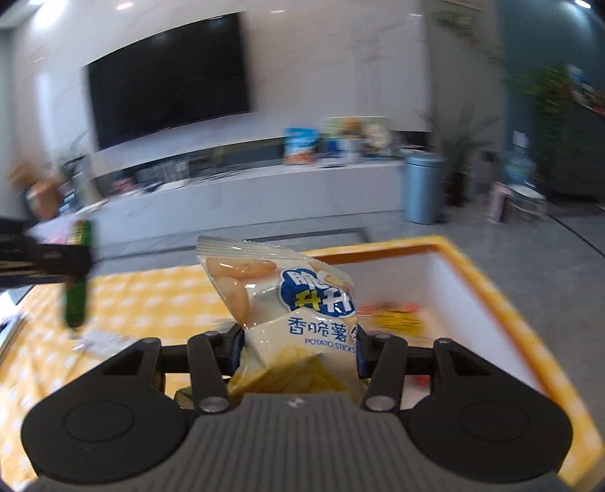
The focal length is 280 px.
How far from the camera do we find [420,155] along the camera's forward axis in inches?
56.16

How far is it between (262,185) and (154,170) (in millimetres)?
820

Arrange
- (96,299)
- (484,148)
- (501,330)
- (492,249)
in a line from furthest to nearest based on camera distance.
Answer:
(484,148) → (492,249) → (96,299) → (501,330)

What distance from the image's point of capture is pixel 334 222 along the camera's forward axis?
165.9 centimetres

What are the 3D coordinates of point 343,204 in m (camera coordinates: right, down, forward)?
(0.267, -0.298, 1.684)

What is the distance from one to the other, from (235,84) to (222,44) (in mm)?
290

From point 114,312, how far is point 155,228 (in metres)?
1.407

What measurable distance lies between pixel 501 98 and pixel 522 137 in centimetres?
33.4

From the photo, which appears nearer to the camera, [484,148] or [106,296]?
[106,296]

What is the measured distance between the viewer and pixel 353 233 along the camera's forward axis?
1512 mm

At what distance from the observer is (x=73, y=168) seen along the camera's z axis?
5.146 ft

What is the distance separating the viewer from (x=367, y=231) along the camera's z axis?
1.519 meters

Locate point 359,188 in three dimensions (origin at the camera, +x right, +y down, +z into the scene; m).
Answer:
(0.356, -0.388, 1.639)

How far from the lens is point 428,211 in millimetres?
1506

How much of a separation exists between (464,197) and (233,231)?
1553mm

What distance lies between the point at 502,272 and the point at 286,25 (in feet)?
5.974

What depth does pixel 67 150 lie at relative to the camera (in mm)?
1582

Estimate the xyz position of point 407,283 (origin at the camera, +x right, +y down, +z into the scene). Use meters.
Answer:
(0.150, 0.041, 0.376)

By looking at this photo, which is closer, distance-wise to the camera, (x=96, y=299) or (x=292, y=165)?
(x=96, y=299)

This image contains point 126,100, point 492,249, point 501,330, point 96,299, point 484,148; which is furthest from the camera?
point 484,148

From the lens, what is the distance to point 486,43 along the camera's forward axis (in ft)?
4.272

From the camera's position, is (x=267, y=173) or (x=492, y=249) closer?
(x=492, y=249)

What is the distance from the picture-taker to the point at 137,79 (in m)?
1.343
